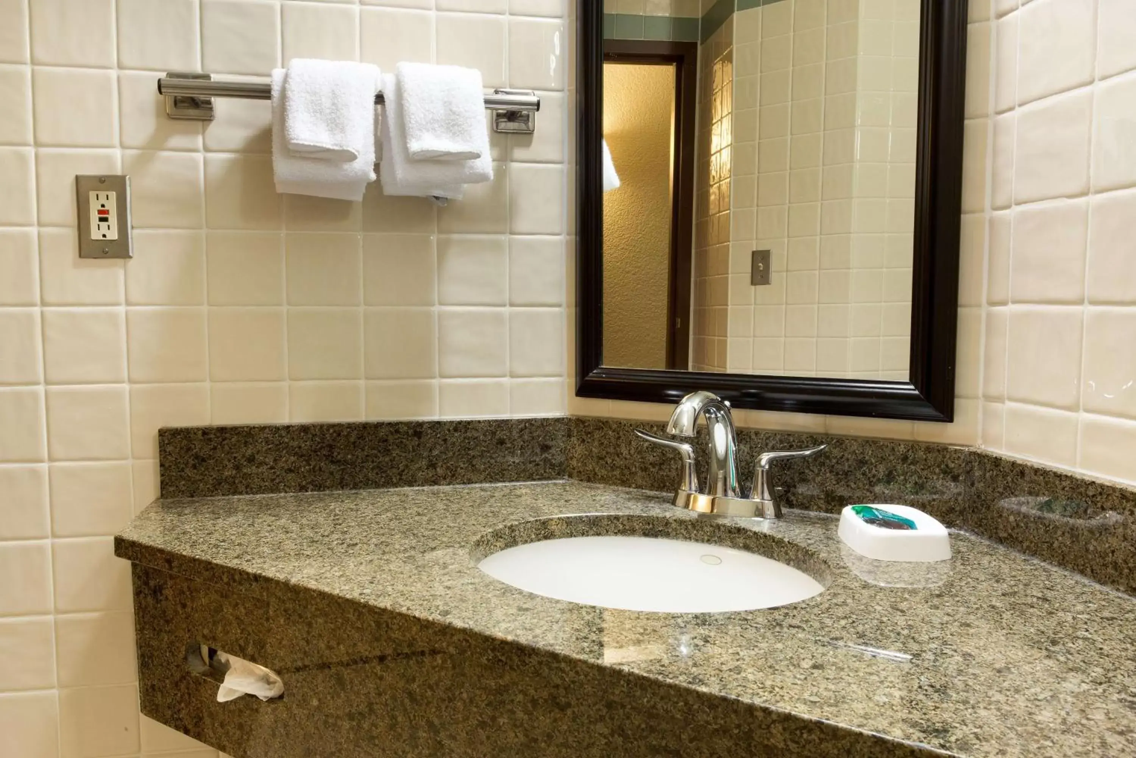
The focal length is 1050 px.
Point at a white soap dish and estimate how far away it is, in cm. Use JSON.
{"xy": [896, 540], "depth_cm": 121.9}
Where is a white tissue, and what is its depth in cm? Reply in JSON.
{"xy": [247, 680], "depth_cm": 124.7}
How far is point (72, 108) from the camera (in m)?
1.459
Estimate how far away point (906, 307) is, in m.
1.367
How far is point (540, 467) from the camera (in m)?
1.618
